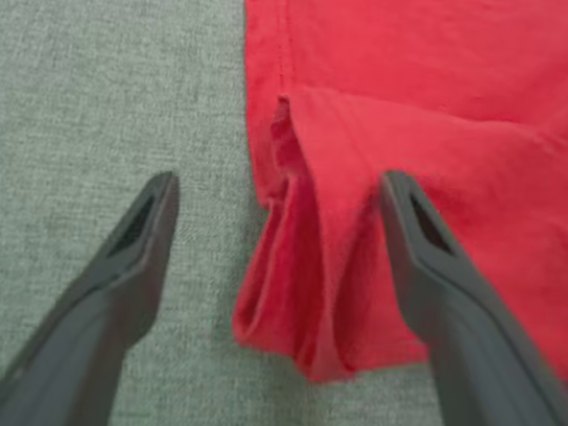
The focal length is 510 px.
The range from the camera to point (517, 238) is 14.1 centimetres.
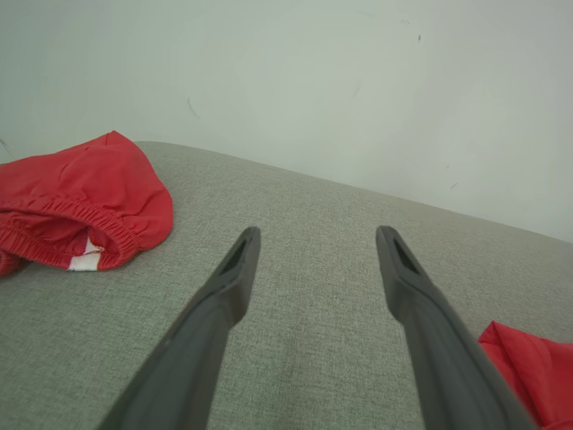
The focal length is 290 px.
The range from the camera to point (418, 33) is 46.0 centimetres.
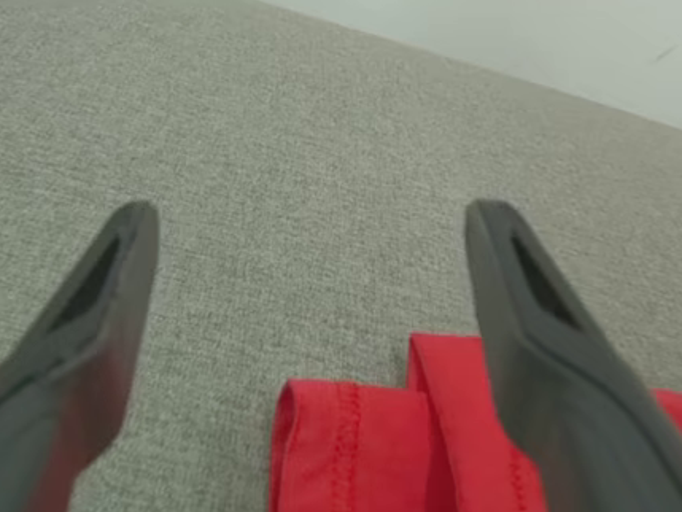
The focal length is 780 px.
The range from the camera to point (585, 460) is 7.5 centimetres.
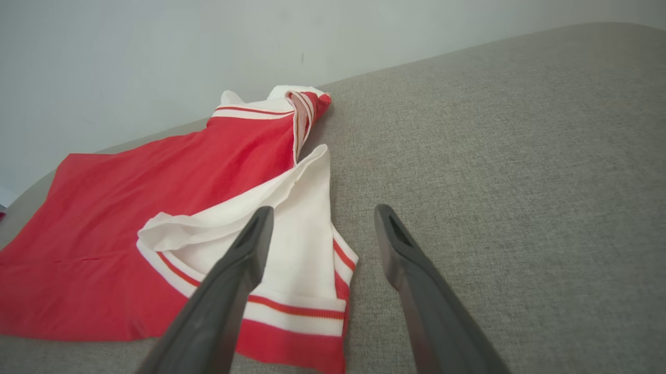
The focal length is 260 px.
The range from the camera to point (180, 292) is 14.6 centimetres.
